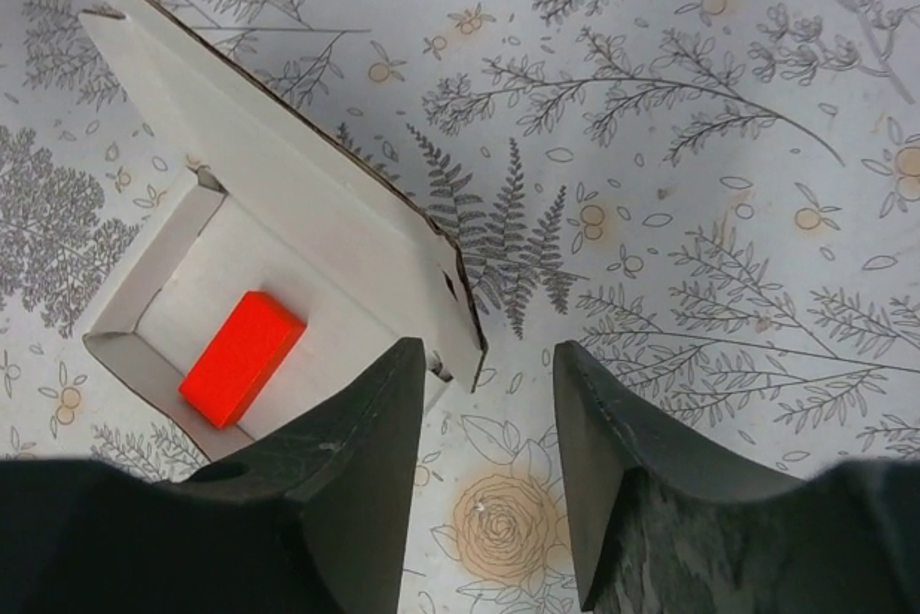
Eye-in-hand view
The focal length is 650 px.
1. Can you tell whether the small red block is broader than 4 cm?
no
